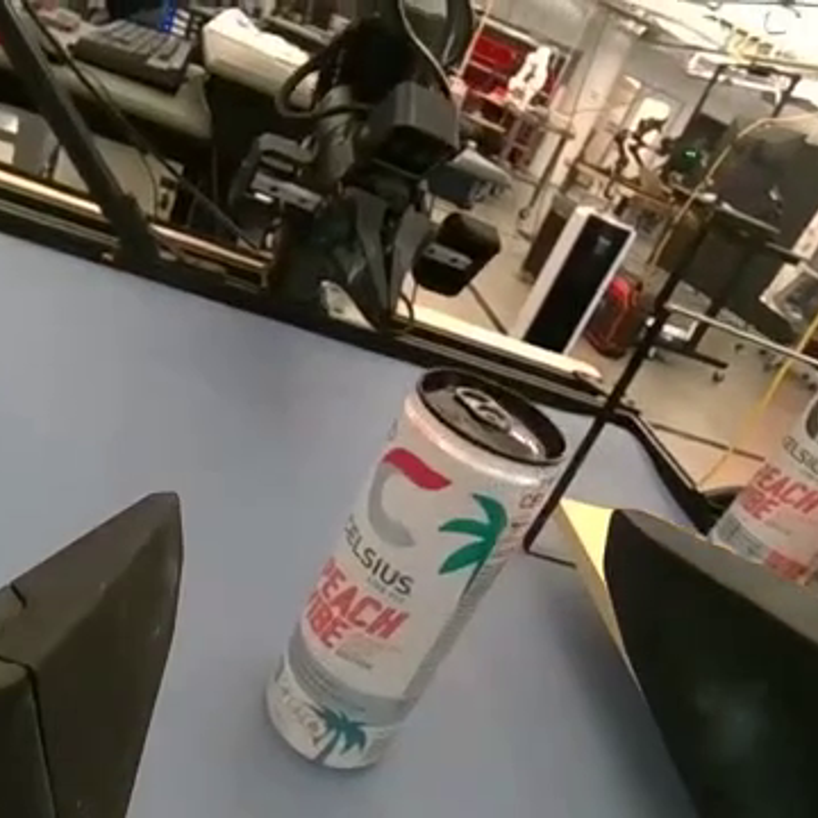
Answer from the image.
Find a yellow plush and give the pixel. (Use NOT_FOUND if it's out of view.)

NOT_FOUND

Report the longest visible dimension of the can at [403, 566]. (in centimetres) Just the number. (Use NOT_FOUND if it's out of view.)

16.3

